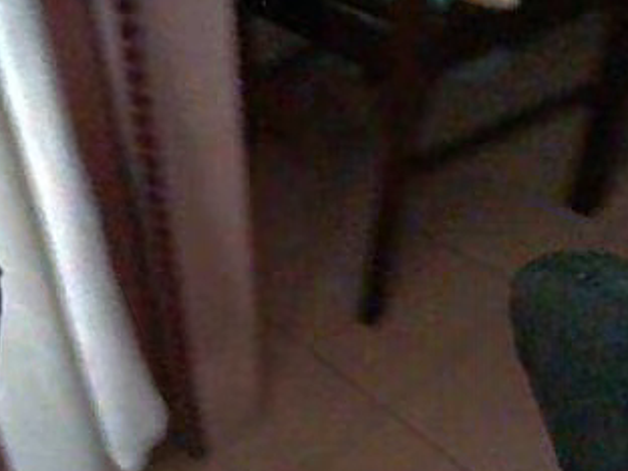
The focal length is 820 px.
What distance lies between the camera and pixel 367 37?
0.87 metres

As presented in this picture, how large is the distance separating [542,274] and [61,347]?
0.51 meters

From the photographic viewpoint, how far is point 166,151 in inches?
27.31

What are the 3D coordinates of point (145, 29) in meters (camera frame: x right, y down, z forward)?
(-0.130, -0.159, 0.607)

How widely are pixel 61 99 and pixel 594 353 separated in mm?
431

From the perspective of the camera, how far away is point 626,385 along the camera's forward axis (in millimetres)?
84

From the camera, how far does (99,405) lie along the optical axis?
2.019ft

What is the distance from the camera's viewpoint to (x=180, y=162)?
712 millimetres

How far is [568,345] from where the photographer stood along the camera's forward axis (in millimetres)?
94

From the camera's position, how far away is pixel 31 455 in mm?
620

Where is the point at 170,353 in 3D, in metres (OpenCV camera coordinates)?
(-0.157, 0.127, 0.860)

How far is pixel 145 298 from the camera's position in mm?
799

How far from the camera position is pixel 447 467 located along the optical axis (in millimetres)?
987

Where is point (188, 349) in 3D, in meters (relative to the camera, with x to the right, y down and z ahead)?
(-0.136, 0.120, 0.850)
